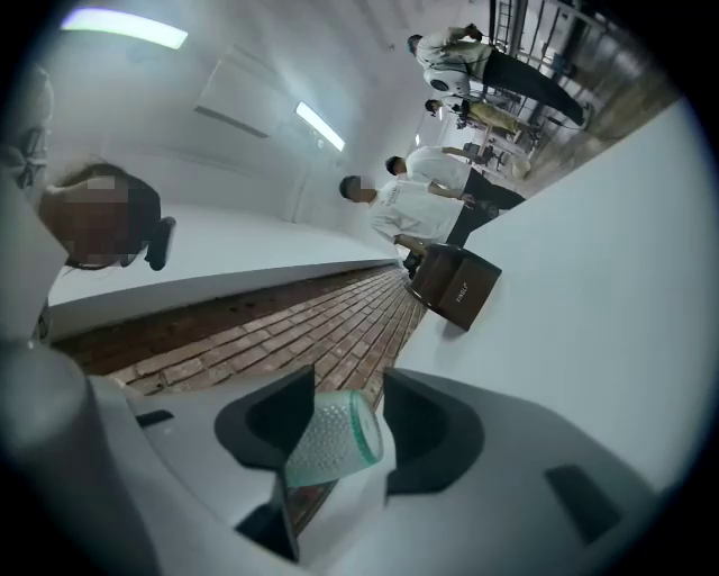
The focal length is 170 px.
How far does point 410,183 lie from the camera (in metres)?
1.066

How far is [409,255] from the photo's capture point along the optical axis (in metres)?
2.026

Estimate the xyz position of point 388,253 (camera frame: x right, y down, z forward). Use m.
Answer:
(0.662, -0.632, 3.060)

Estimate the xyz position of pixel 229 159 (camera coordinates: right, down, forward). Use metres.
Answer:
(-1.307, -1.375, 1.314)

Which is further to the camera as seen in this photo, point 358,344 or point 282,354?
point 358,344

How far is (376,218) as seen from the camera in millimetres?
1132

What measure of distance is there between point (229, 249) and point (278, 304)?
14.87 inches

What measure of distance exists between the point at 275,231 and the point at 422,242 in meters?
1.218

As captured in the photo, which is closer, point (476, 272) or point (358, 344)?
point (476, 272)

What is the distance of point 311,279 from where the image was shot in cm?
112.4

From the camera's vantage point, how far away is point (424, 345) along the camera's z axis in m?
0.408

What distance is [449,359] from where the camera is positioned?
0.221 metres

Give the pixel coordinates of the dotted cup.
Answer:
(329, 440)

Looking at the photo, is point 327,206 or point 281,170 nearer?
point 281,170

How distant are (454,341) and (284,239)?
4.367ft

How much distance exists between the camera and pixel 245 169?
4.972 ft

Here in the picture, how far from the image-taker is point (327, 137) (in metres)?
1.995

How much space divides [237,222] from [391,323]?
145.4 cm
